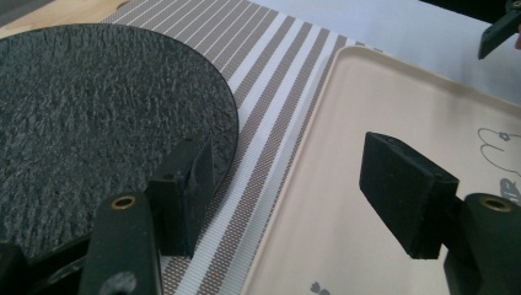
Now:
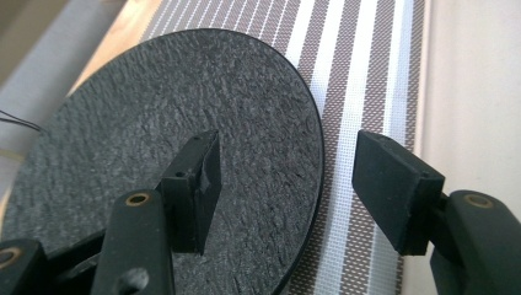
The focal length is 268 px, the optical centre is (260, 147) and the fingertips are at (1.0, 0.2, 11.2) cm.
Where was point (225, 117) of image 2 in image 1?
[166, 108]
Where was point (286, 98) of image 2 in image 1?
[219, 111]
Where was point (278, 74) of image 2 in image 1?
[219, 93]
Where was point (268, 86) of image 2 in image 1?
[209, 99]
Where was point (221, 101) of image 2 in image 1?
[167, 96]
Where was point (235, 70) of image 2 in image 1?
[186, 78]
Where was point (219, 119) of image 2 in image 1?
[161, 110]
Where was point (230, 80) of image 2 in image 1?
[180, 84]
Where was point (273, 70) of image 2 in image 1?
[216, 89]
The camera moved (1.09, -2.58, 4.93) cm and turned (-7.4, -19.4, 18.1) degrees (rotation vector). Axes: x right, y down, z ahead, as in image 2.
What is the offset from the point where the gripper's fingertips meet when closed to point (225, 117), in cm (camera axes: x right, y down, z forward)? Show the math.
Same point in image 1: (166, 108)
Lens distortion: small
Corrected for the turn = (166, 108) rotated by (7.4, 19.4, -18.1) degrees = (246, 92)
Shift in y = 92 - 117 = -25 px
Pixels from centre = 92 - 147 = -55 px
Depth = (focal length * move down - pixels from centre * move ahead) / shift = (268 * (-2.58) - (-55) * 4.93) / (-25) = (-691.44 - (-271.15)) / (-25) = -420.29 / (-25) = 16.8 cm
Right of the camera = (x - centre x) * depth / focal length = (225 - 260) * 16.8 / 268 = -2.2 cm
Down from the camera = (y - centre y) * depth / focal length = (117 - 147) * 16.8 / 268 = -1.9 cm
From the fingertips = (right, down, depth) - fingertips = (-2.2, -1.9, 16.8) - (1.0, 0.2, 11.2) = (-3.2, -2.1, 5.6) cm
Is that point where the fingertips would close? no
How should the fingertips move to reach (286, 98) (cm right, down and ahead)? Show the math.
Same point in image 1: (219, 111)
Lens distortion: small
Corrected for the turn = (219, 111) rotated by (7.4, 19.4, -18.1) degrees = (294, 76)
Shift in y = 76 - 98 = -22 px
Pixels from centre = 76 - 147 = -71 px
Depth = (focal length * move down - pixels from centre * move ahead) / shift = (268 * (-2.58) - (-71) * 4.93) / (-22) = (-691.44 - (-350.03)) / (-22) = -341.41 / (-22) = 15.5 cm
Right of the camera = (x - centre x) * depth / focal length = (286 - 260) * 15.5 / 268 = 1.5 cm
Down from the camera = (y - centre y) * depth / focal length = (98 - 147) * 15.5 / 268 = -2.8 cm
From the fingertips = (right, down, depth) - fingertips = (1.5, -2.8, 15.5) - (1.0, 0.2, 11.2) = (0.5, -3.0, 4.3) cm
Is that point where the fingertips would close? no
